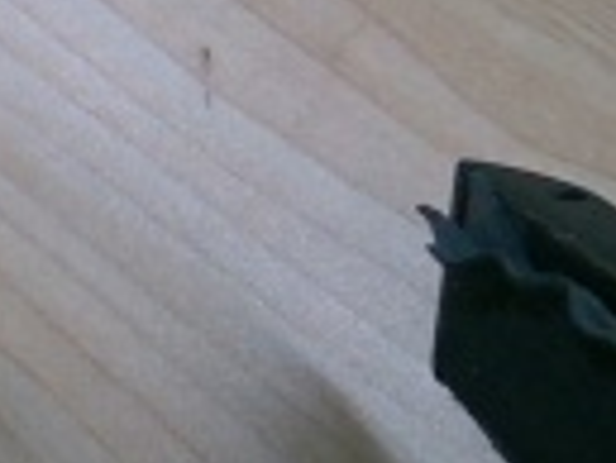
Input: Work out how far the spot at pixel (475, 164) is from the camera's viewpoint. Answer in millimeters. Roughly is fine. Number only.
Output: 99
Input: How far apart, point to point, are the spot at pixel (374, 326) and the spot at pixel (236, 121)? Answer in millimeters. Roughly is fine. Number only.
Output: 32
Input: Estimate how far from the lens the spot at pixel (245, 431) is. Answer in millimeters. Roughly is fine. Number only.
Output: 122
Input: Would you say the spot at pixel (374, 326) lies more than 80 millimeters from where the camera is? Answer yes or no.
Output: Yes.
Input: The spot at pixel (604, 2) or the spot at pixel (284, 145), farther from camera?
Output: spot at pixel (604, 2)
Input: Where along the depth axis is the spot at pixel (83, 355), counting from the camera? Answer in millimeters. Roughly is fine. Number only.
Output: 121
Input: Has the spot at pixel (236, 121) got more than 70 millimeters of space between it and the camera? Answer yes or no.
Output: Yes.
